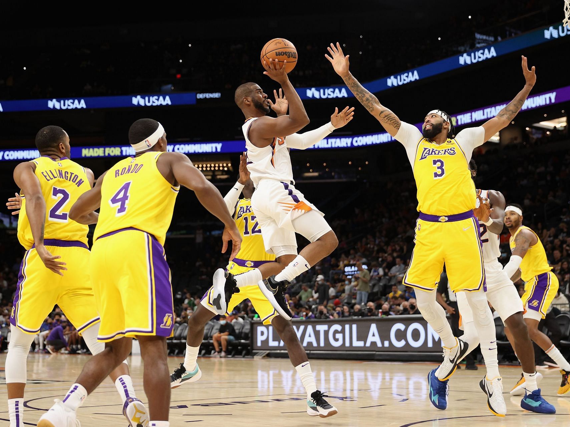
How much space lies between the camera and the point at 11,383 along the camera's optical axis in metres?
4.48

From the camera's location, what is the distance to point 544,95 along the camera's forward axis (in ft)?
67.0

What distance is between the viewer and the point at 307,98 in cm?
2613

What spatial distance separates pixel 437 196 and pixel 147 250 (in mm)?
2856

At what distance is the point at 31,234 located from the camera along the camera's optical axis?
16.0 ft

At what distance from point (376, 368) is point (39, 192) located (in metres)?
7.79

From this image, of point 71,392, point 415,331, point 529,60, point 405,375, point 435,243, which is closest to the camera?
point 71,392

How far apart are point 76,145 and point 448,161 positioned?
26.0m

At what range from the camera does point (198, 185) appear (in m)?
3.64

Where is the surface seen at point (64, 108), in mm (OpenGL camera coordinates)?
(-9524, 4562, -27715)

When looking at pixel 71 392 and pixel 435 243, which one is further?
pixel 435 243

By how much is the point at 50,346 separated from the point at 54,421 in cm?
1744

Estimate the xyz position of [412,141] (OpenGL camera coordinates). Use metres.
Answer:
(1.18, 0.67, -5.91)

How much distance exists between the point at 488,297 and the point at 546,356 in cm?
600

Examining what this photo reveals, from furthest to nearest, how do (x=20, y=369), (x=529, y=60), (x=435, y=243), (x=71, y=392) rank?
1. (x=529, y=60)
2. (x=435, y=243)
3. (x=20, y=369)
4. (x=71, y=392)

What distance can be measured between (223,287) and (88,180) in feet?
4.68

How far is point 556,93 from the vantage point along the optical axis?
20.1 meters

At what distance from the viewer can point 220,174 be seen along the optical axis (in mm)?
30043

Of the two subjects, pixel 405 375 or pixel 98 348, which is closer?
pixel 98 348

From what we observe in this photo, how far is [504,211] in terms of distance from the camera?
696cm

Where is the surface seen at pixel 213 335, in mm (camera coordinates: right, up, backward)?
(-1866, -3209, -16748)

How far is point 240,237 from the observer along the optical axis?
13.1ft

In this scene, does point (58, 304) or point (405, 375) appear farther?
point (405, 375)
